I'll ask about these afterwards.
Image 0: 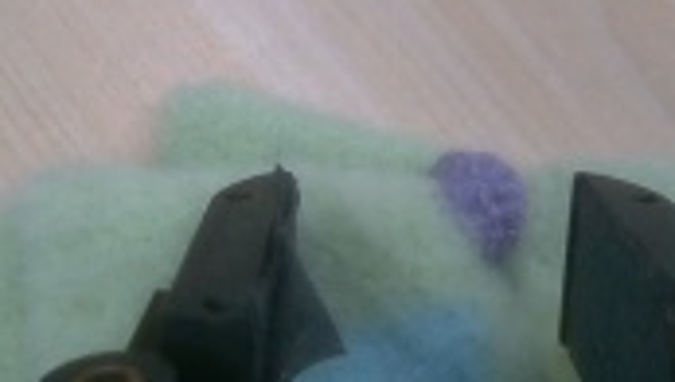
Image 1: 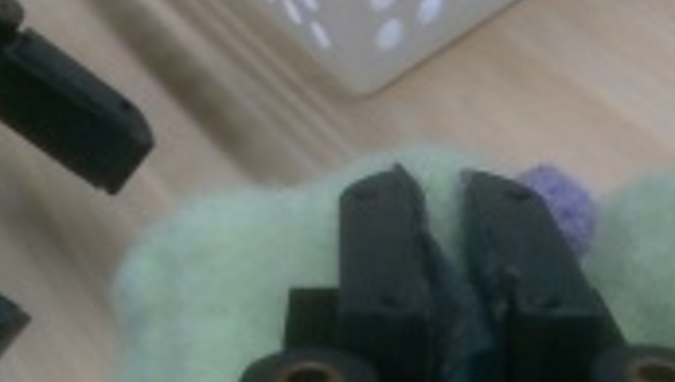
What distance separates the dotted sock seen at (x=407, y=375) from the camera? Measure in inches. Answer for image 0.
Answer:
4 inches
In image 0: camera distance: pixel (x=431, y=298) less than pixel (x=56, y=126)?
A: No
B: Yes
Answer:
B: Yes
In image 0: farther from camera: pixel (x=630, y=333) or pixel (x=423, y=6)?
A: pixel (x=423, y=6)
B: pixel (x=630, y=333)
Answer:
A: pixel (x=423, y=6)
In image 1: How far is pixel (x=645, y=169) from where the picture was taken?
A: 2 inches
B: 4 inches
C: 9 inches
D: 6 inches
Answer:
C: 9 inches
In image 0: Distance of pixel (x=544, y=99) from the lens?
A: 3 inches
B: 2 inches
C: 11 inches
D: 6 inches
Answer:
D: 6 inches
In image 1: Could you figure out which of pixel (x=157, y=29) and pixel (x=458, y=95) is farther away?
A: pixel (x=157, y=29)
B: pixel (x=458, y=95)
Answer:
A: pixel (x=157, y=29)
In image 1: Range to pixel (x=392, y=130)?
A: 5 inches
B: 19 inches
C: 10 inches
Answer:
C: 10 inches
